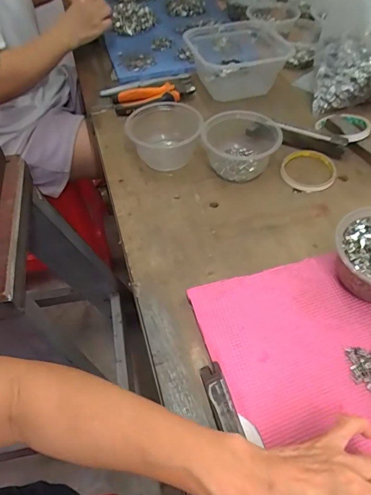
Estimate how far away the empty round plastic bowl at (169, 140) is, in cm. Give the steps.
Edge pixels: (124, 126), (202, 126)
Actual span ≈ 12.3 cm
Span in the image = 202 - 124 = 78 px
Focal length ≈ 380 px
Depth = focal length × actual span / span in the image = 380 × 12.3 / 78 = 59.9 cm
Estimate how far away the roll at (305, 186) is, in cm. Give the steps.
Edge pixels: (280, 171), (336, 171)
Actual span ≈ 8.7 cm
Span in the image = 336 - 280 = 56 px
Depth = focal length × actual span / span in the image = 380 × 8.7 / 56 = 59.0 cm
